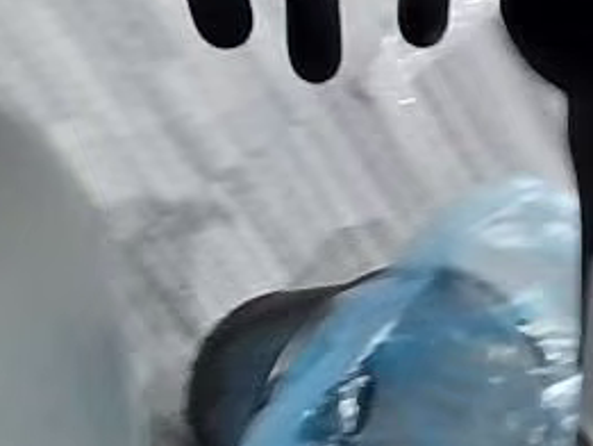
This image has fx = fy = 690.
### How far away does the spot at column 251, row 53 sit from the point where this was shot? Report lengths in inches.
25.1 in

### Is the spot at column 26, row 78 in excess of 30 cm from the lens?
yes

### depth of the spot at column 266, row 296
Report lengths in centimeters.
62.7 cm

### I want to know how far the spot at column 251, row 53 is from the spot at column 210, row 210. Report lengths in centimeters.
15.2 cm

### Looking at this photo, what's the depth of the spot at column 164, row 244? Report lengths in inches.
23.5 in

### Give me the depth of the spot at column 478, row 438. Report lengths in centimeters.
46.0 cm

